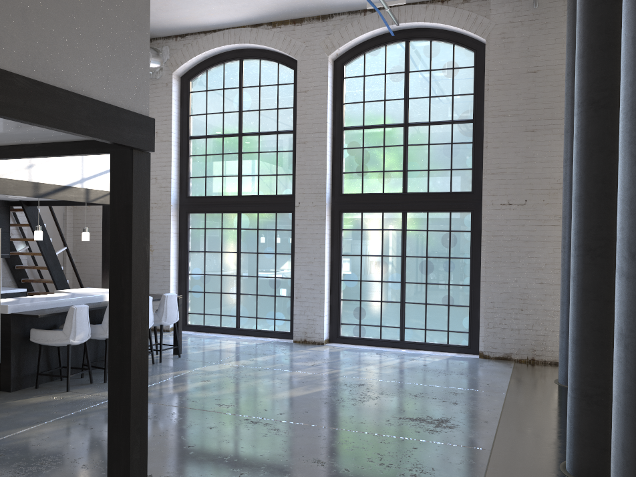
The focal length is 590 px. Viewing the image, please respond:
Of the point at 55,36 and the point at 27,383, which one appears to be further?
the point at 27,383

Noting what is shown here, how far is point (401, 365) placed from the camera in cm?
823

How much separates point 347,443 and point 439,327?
4758mm

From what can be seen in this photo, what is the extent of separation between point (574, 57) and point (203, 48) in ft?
20.6

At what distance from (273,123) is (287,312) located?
3318 millimetres

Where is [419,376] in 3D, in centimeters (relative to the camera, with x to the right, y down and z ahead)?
(130, 176, 755)

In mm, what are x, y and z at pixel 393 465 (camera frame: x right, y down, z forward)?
(577, 1732, 4478)

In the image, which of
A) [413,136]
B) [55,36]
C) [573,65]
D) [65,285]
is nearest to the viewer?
[55,36]

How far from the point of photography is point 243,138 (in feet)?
35.0

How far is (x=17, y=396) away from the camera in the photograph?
20.4 feet

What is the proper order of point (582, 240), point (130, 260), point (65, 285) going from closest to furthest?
point (130, 260) → point (582, 240) → point (65, 285)

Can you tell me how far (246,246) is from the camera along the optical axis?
10625 mm

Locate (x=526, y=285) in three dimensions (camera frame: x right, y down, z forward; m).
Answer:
(3.02, 0.68, 8.63)

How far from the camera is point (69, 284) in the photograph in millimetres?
11579

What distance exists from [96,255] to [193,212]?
220 centimetres

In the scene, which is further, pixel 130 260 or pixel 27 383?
pixel 27 383

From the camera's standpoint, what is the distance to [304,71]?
32.5 feet

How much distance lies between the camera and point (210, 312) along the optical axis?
10883 mm

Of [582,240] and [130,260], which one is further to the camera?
[582,240]

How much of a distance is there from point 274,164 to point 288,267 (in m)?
1.84

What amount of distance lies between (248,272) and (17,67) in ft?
26.8

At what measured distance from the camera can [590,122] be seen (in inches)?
169

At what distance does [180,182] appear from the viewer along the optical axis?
1106 cm
